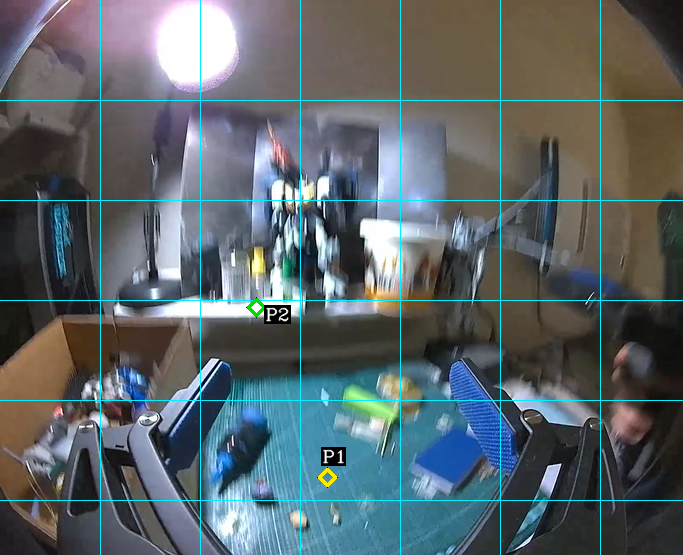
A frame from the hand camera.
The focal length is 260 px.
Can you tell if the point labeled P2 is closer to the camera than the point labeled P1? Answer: No
